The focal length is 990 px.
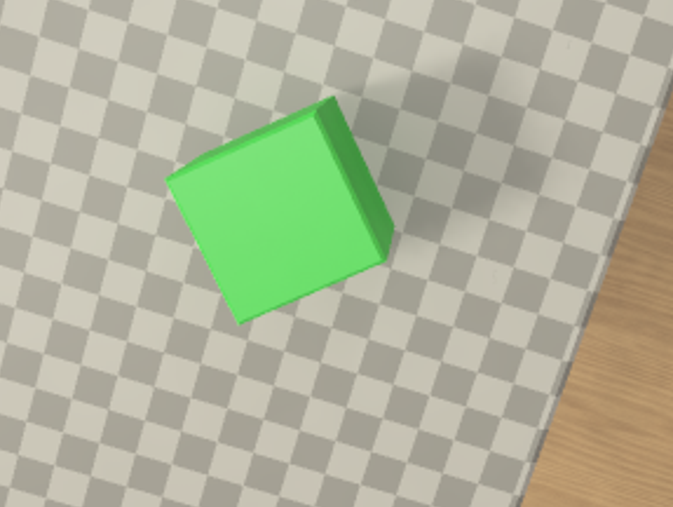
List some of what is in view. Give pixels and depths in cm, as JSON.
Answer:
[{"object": "block", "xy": [284, 210], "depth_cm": 23.1}]

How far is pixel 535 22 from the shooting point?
25.1cm

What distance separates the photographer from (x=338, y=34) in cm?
25.7

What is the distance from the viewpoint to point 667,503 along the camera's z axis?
1094mm

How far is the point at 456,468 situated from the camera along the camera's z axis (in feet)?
0.93

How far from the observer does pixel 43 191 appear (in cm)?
27.7

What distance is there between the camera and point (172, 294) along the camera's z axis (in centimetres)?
28.0
